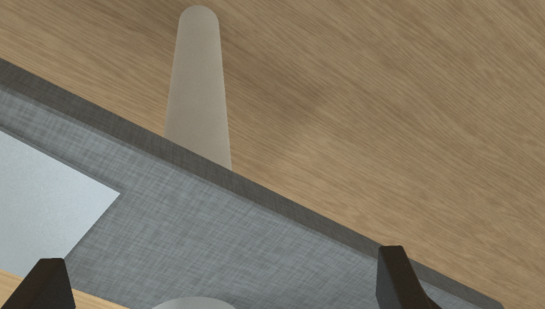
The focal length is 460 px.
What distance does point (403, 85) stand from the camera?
1.211 m

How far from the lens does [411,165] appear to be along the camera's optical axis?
1363mm

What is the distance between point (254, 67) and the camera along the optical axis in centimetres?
113.3

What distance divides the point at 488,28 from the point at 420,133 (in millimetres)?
324

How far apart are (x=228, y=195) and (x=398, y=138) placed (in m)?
1.069

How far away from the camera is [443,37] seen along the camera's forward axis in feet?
3.771

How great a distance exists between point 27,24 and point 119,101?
0.251 m

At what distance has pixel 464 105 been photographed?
127.0 cm

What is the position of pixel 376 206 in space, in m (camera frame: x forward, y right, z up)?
(1.436, 0.329, -0.163)

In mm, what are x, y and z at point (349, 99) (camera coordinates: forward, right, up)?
(1215, 206, 145)

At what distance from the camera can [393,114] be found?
125.7 centimetres

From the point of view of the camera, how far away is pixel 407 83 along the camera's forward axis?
3.965 ft

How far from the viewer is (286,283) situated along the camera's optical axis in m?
0.367

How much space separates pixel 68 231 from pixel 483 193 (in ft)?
4.658
